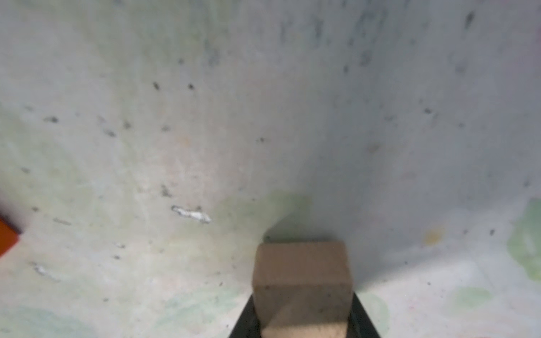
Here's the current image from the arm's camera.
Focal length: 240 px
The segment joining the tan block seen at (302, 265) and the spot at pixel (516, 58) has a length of 3.0 inches.
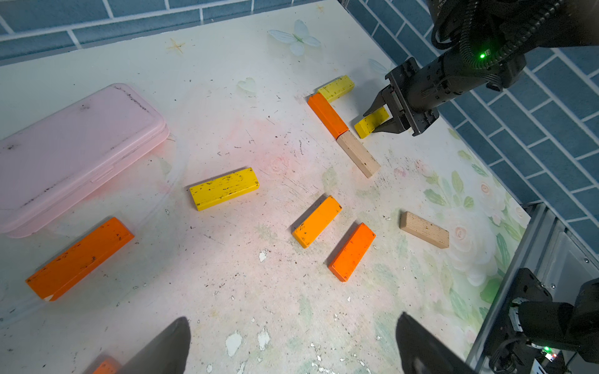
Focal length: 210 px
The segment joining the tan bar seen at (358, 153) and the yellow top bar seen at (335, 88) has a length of 5.4 inches.
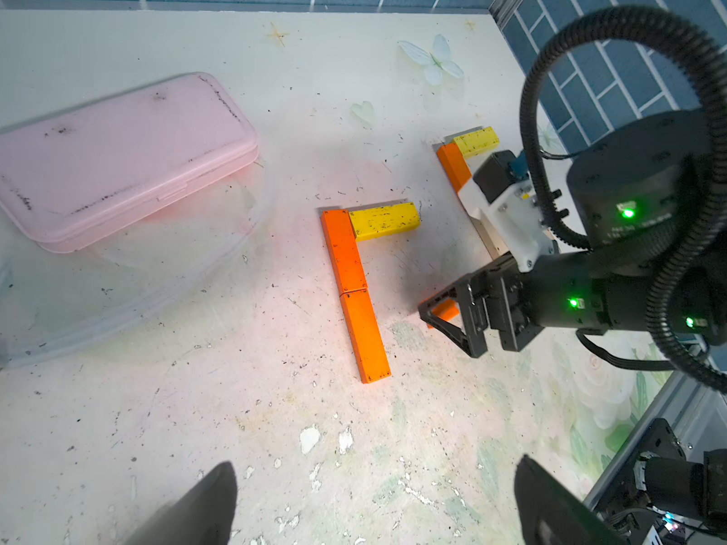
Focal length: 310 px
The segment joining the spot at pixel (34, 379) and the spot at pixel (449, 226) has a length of 16.6 inches.
